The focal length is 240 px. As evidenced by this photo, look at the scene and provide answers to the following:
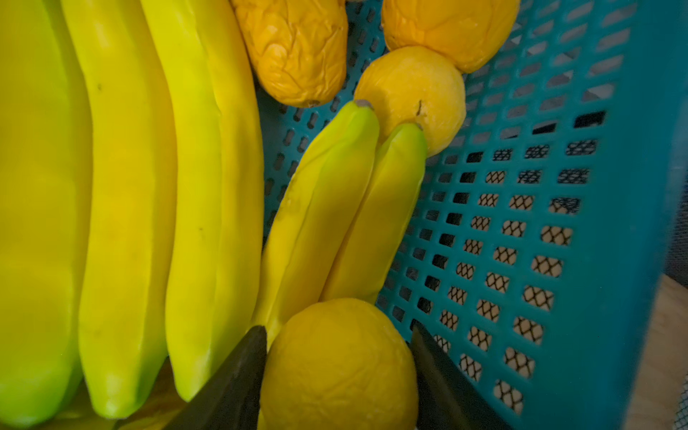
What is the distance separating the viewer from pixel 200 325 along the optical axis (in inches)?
3.54

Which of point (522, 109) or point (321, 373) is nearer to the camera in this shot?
point (321, 373)

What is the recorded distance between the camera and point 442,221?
12.5cm

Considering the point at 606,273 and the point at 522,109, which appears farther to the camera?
the point at 522,109

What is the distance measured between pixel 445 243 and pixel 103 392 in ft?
0.485

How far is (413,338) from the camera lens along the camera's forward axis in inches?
3.32

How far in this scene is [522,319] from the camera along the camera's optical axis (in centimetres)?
8.6

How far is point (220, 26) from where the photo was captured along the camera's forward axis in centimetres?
9.3

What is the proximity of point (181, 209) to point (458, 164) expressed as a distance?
5.28 inches

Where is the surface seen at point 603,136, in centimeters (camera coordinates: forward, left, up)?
(8.2, -9.0, 2.2)

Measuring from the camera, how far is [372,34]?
5.79 inches

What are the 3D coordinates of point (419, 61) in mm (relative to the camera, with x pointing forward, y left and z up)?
(107, -36, 60)

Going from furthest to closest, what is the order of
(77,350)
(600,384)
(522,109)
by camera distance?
1. (522,109)
2. (77,350)
3. (600,384)

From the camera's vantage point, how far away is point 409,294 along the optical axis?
0.132 meters

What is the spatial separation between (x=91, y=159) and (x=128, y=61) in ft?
0.124

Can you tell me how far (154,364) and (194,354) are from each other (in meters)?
0.017

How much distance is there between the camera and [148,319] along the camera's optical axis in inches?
3.48
